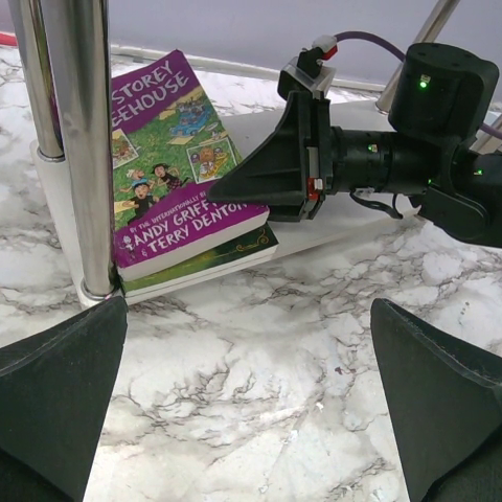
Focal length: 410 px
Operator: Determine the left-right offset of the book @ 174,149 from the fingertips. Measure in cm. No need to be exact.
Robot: 8 centimeters left
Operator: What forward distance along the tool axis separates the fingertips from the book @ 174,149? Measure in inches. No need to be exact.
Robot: 9 inches
